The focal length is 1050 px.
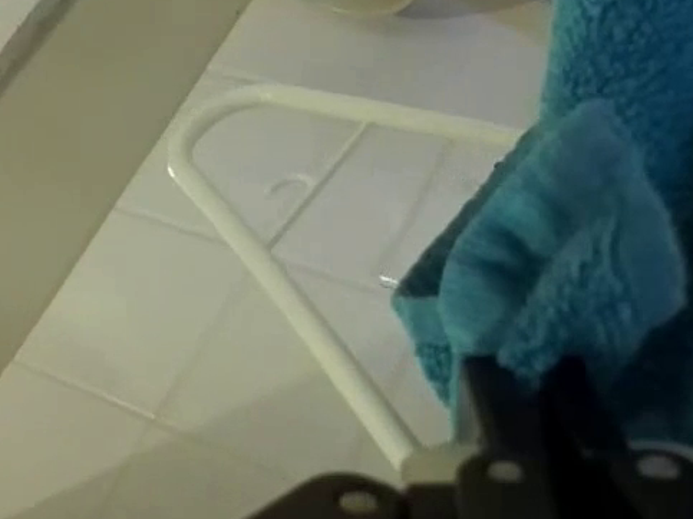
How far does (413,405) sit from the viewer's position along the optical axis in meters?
0.53

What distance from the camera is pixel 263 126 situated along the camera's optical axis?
2.162ft

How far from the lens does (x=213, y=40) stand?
714 millimetres

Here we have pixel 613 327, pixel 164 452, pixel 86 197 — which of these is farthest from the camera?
pixel 86 197

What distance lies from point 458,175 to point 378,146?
57 mm

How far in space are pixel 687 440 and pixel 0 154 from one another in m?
0.62

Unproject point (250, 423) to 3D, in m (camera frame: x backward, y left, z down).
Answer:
(-0.547, 0.050, 0.086)

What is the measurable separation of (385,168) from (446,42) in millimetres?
98

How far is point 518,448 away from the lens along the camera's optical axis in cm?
13.4

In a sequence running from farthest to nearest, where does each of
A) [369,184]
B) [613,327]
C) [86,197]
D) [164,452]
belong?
[86,197] → [369,184] → [164,452] → [613,327]

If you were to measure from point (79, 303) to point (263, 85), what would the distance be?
0.596ft

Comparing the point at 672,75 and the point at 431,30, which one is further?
the point at 431,30

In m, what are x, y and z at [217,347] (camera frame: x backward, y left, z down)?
(-0.579, 0.071, 0.049)

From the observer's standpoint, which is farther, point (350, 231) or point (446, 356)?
point (350, 231)

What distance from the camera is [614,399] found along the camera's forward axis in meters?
0.17

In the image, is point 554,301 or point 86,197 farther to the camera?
point 86,197

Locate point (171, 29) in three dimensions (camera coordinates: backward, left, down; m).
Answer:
(-0.734, 0.121, -0.159)

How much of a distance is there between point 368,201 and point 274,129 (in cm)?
9.0

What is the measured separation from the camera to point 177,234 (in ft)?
2.07

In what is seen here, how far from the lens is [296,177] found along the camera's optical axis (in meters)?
0.63

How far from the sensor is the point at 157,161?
66.9cm

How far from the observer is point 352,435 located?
1.727ft

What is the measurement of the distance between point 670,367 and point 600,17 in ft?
0.19
